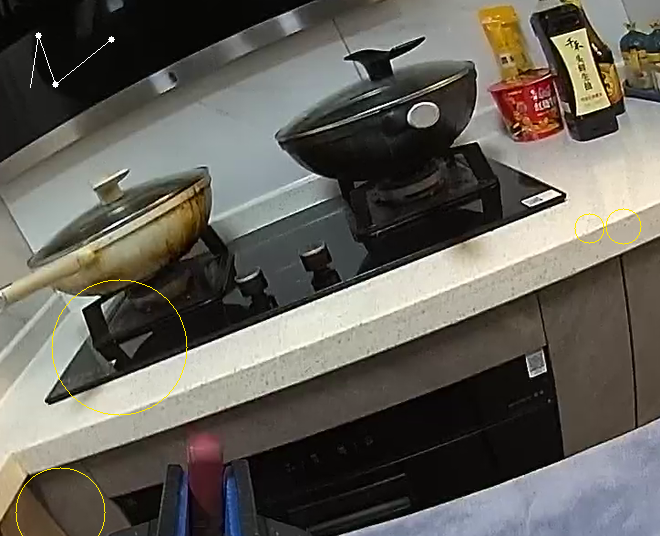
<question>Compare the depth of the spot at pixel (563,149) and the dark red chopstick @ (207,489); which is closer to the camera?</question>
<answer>dark red chopstick @ (207,489)</answer>
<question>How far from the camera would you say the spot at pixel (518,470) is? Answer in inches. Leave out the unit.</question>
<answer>27.4</answer>
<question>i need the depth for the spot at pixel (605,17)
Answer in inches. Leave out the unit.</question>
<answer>42.3</answer>
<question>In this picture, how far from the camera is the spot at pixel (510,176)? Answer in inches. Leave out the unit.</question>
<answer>31.9</answer>
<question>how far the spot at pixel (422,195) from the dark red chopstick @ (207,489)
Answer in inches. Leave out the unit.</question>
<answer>30.3</answer>
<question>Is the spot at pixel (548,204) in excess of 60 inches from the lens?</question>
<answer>No.</answer>
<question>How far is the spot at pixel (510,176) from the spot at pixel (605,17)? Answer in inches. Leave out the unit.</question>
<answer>24.6</answer>
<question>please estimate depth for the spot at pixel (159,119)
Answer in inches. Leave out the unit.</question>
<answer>42.3</answer>
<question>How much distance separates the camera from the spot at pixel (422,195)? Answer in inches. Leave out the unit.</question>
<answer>33.0</answer>
